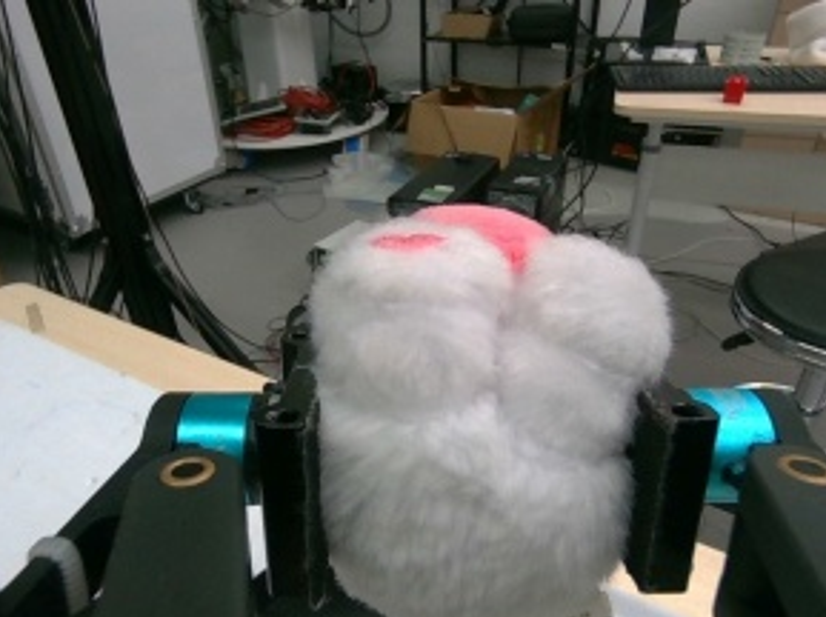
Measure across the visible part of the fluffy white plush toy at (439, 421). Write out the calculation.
Real size: about 4.1 cm
Edges: (321, 421), (630, 421)
Size in pixels = 630 - 321 = 309 px
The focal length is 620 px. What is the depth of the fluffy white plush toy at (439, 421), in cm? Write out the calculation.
Depth = focal length * real size / size in pixels = 620 * 4.1 / 309 = 8.2 cm
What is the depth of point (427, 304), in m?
0.081
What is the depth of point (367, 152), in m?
2.911
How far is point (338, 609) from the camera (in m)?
0.341
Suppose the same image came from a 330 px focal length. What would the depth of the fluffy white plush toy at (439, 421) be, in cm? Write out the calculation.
Depth = focal length * real size / size in pixels = 330 * 4.1 / 309 = 4.4 cm
